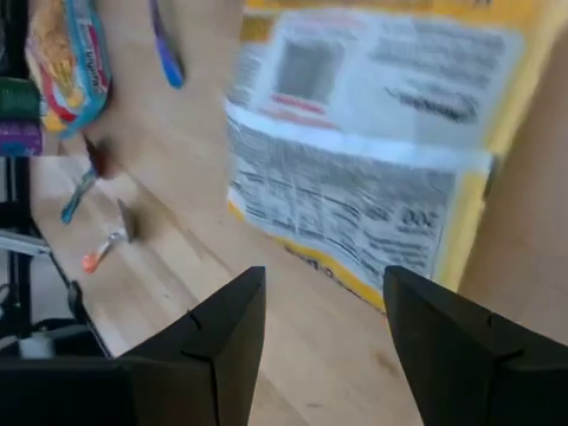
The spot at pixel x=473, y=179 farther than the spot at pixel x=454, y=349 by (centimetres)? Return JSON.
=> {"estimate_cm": 5.0}
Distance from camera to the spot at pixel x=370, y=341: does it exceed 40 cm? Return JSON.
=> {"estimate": false}
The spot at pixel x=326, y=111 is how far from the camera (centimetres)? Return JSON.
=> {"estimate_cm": 14.1}
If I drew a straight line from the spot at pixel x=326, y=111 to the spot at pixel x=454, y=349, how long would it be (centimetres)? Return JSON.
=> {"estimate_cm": 9.7}
